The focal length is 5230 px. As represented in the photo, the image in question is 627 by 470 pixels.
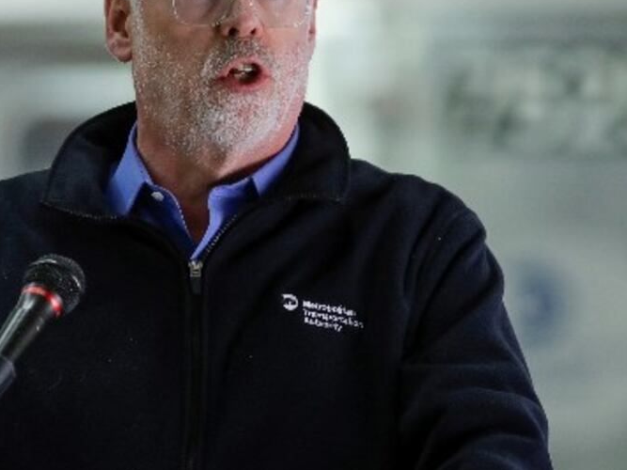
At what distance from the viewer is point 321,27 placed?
10.9 m

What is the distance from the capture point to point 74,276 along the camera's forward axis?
5181mm

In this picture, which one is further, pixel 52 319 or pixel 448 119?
pixel 448 119

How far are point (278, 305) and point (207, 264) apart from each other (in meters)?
0.09

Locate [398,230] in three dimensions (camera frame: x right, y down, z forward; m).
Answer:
(0.09, 0.00, 5.77)

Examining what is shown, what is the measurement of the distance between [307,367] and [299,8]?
0.44 metres

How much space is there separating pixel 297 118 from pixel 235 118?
0.23 metres

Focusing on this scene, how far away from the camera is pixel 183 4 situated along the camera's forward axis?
5.88 m

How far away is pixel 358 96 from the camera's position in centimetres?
1093

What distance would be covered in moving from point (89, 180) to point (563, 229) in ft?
15.9

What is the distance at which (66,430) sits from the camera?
5715 millimetres

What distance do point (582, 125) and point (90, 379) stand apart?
5.15m

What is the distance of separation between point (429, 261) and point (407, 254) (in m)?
0.03

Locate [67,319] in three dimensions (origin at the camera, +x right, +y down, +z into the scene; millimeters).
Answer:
(-272, 93, 5782)

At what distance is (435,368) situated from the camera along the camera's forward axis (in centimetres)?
558

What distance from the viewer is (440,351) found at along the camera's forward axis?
221 inches

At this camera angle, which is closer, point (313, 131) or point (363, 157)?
point (313, 131)

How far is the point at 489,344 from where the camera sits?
5609 millimetres

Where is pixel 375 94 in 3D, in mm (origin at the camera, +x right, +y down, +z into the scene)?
(130, -294, 10925)

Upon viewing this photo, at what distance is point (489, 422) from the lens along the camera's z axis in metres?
5.46
